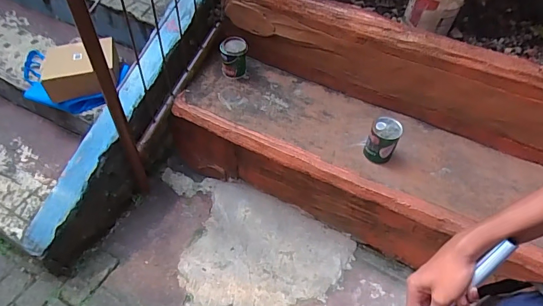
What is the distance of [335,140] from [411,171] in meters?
0.295

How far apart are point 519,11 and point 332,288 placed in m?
1.311

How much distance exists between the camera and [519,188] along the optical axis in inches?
50.66

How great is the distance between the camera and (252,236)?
1.574 metres

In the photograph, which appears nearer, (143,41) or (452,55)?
(452,55)

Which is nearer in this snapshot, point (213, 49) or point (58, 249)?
point (58, 249)

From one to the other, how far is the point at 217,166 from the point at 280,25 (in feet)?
2.145

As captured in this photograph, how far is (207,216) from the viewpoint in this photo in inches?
63.75

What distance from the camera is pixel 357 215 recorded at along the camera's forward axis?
145.7 centimetres

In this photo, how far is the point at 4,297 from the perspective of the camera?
1.377 metres

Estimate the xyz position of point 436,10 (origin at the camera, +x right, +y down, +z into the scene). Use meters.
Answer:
(0.576, -0.498, 1.331)

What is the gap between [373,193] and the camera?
1.298m

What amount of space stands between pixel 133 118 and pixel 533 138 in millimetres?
1439

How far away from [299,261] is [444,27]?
103.9cm

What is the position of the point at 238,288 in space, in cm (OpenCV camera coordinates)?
(-12.3, 51.0, 144.0)

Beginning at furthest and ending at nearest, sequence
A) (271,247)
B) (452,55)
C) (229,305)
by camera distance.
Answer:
(271,247) > (229,305) > (452,55)

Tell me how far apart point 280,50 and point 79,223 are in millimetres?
1029

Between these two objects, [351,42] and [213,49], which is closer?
[351,42]

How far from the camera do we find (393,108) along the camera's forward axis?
1.517 metres

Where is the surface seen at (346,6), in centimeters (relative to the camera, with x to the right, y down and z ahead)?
(27.8, -54.2, 141.4)

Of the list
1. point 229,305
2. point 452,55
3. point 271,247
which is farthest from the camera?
point 271,247

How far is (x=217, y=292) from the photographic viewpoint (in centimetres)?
142.6

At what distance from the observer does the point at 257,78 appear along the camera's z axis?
5.406ft
